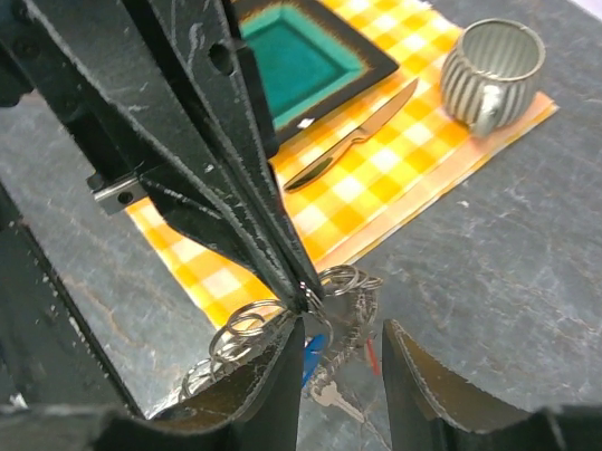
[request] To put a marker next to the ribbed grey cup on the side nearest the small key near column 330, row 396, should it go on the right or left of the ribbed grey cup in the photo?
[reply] Left.
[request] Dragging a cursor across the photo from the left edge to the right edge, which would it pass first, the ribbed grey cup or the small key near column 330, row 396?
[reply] The small key.
